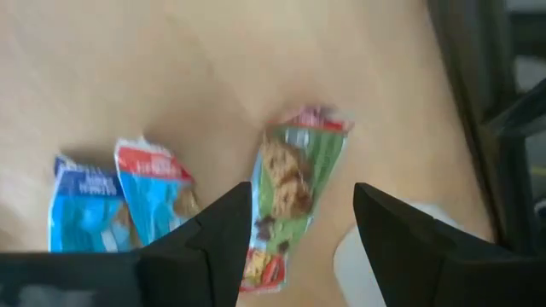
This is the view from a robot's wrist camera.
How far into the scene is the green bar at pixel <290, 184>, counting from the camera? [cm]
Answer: 13.6
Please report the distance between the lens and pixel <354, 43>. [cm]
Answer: 13.1
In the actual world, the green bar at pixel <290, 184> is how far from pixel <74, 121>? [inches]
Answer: 4.1
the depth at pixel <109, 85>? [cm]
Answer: 12.0
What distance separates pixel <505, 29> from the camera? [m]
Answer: 0.126
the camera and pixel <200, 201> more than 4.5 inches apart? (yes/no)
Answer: yes
